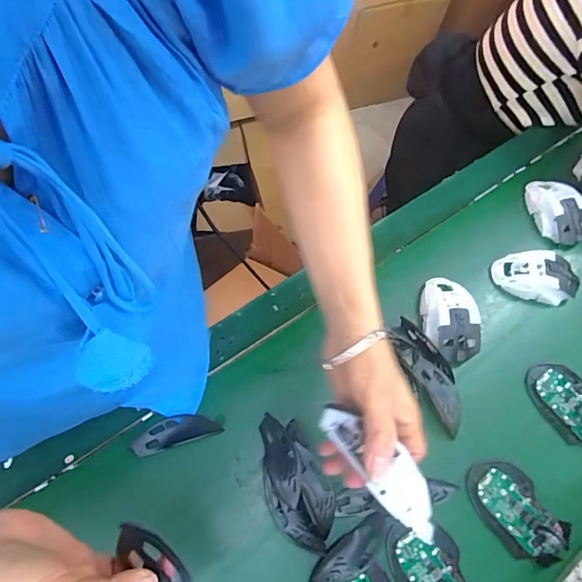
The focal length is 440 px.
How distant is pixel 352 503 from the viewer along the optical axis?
47.0cm

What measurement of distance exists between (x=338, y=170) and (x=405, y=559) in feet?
1.298

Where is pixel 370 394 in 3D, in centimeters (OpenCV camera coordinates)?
(5.7, 7.5, 31.4)

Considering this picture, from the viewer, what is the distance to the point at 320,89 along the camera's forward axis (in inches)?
14.09

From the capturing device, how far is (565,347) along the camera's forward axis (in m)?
0.578

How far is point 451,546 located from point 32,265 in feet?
1.589

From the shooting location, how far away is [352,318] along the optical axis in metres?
0.347

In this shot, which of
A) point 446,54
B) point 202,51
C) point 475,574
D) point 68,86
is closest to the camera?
point 68,86

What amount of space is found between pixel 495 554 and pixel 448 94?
0.835 m

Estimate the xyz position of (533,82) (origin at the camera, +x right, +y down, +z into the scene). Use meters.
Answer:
(0.387, -0.333, 0.717)

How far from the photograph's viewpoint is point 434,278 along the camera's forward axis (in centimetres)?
60.9

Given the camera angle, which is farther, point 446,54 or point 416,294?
point 446,54

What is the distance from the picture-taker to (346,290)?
1.166ft

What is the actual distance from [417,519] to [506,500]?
267mm

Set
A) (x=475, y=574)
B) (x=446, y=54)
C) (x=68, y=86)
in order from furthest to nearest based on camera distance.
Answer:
(x=446, y=54) → (x=475, y=574) → (x=68, y=86)

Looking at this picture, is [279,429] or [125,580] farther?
[279,429]

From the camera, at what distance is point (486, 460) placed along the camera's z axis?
50.5cm

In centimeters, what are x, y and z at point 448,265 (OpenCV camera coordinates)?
(22.4, -3.5, 62.6)

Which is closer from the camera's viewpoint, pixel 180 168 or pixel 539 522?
pixel 180 168

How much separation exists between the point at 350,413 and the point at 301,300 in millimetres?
256

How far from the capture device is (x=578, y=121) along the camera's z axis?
737mm

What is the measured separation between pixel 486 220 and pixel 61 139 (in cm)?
61.6

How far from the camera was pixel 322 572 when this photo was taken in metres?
0.430
